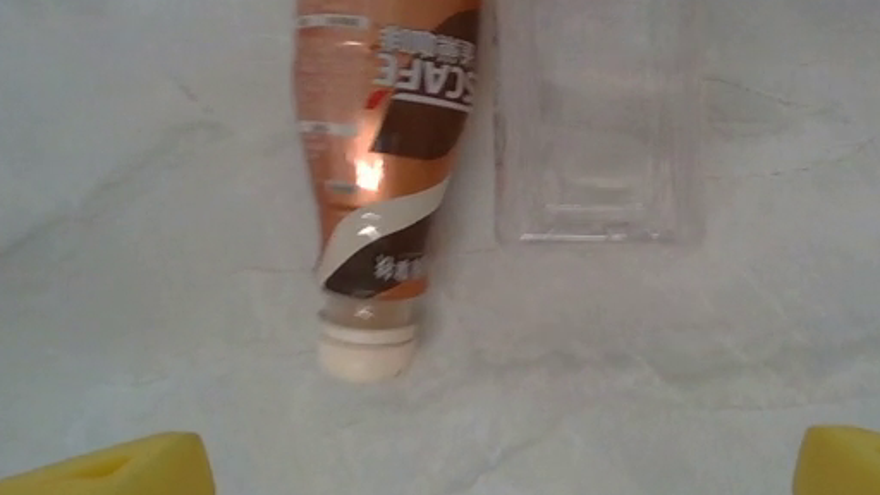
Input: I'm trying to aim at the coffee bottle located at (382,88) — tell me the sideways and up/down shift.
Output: 3.3 cm left and 1.9 cm up to line up with the coffee bottle located at (382,88).
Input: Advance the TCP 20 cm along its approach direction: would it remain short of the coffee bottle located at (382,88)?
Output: No
